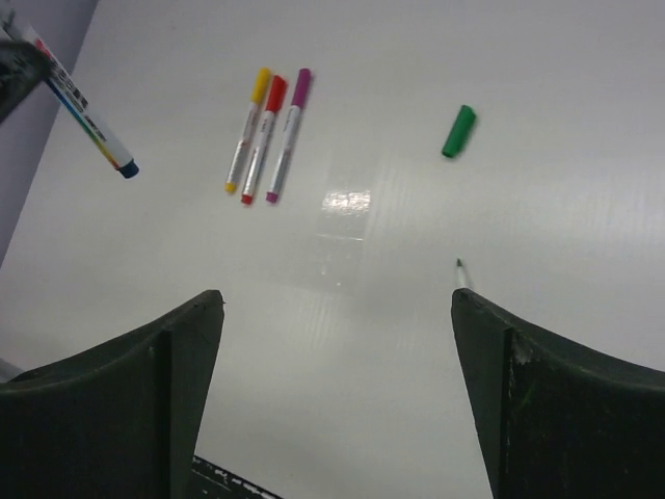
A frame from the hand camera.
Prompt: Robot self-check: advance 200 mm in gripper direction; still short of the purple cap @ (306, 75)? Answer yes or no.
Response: Yes

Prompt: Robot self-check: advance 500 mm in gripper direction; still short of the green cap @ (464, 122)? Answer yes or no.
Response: No

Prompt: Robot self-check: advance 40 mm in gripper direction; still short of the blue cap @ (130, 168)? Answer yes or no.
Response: Yes

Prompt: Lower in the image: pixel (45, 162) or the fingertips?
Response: The fingertips

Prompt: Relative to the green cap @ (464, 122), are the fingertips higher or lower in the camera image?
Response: Lower

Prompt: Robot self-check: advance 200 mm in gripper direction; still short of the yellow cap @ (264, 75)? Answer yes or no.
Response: Yes

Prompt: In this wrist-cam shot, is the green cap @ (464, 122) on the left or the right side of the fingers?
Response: Right

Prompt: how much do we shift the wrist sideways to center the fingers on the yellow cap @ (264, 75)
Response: Left by 3.1 in

